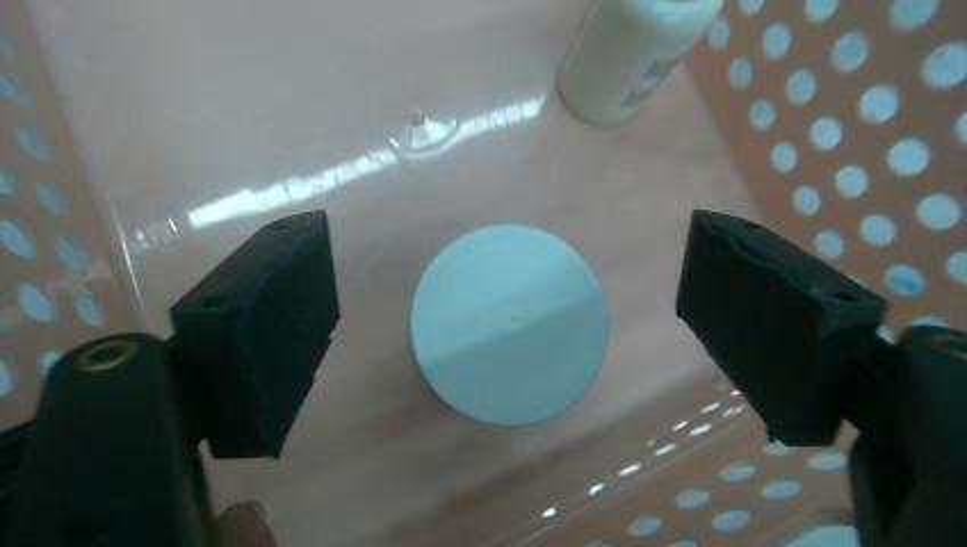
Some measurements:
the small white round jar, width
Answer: About 40 mm
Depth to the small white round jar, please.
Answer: About 99 mm
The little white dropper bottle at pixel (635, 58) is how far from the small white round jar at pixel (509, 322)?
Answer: About 85 mm
